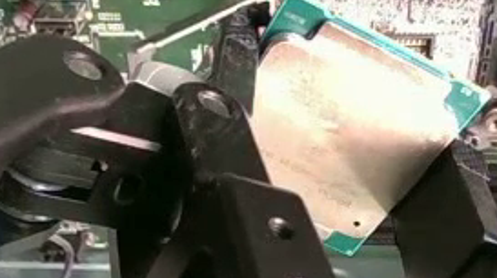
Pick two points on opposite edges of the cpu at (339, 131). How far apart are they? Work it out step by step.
True size ≈ 3.9 cm
Opposite edges: (255, 86), (420, 175)
Size in the image = √((420 − 255)² + (175 − 86)²) = 187 px
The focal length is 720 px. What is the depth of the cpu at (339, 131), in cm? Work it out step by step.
Depth = focal length × true size ÷ size in the image = 720 × 3.9 ÷ 187 = 15.0 cm
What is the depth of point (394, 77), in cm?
13.8
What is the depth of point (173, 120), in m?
0.118
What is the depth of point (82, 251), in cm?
29.0
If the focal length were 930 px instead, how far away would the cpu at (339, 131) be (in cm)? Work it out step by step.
Depth = focal length × true size ÷ size in the image = 930 × 3.9 ÷ 187 = 19.4 cm
